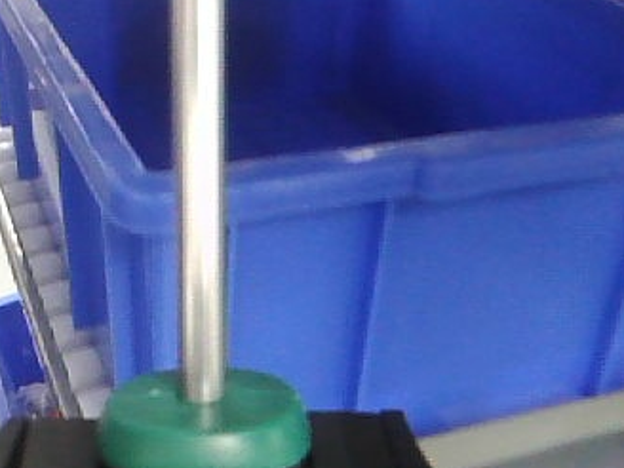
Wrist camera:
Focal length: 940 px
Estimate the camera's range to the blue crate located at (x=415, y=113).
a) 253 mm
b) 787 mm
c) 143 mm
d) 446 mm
b

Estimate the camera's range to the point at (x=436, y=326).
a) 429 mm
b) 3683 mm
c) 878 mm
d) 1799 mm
a

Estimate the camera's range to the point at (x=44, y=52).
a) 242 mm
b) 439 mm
b

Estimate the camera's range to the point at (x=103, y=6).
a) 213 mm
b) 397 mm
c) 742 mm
c

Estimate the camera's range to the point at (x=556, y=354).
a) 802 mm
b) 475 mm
b

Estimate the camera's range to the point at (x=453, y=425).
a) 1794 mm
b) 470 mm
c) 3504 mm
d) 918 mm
b

